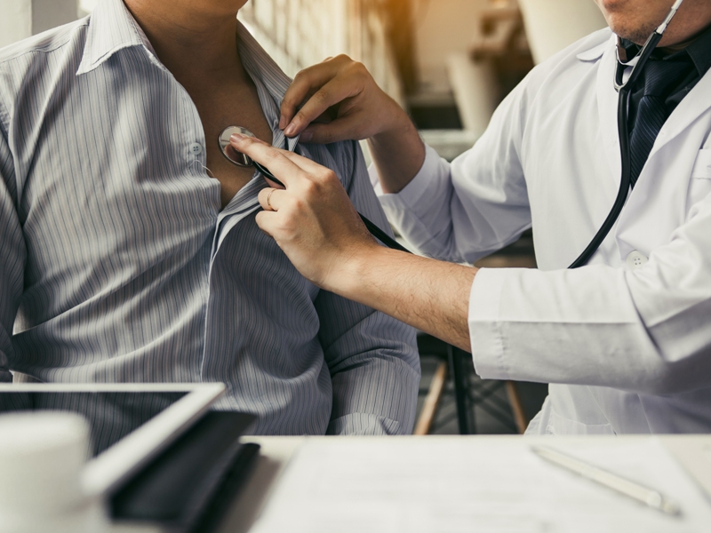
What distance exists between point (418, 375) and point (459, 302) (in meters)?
0.33

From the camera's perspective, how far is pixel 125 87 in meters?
0.83

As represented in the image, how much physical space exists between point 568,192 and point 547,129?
16cm

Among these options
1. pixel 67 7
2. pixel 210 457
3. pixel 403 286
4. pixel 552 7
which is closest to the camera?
pixel 210 457

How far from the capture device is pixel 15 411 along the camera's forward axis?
1.54 ft

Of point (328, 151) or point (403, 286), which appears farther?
point (328, 151)

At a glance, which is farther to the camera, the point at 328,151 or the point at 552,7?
the point at 552,7

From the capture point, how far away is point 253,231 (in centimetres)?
88

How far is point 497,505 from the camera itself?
1.33ft

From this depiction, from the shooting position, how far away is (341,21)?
506cm

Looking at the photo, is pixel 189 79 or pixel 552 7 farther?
pixel 552 7

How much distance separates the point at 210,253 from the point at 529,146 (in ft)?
2.33

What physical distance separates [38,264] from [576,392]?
0.89 metres

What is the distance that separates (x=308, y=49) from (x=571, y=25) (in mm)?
1712

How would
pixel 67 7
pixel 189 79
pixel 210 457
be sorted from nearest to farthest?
1. pixel 210 457
2. pixel 189 79
3. pixel 67 7

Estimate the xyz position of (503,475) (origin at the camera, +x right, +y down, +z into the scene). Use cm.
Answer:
(11, 15, 45)

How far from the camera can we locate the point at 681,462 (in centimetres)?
47

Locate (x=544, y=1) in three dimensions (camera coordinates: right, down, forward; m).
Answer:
(0.92, -1.29, 2.98)

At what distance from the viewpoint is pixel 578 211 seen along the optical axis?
110 centimetres

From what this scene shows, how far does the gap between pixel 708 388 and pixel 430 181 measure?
2.19 feet

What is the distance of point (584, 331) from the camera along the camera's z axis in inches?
28.3

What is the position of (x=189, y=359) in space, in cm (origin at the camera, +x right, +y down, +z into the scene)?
(-22, 13, 81)

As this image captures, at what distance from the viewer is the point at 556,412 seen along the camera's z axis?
117 centimetres
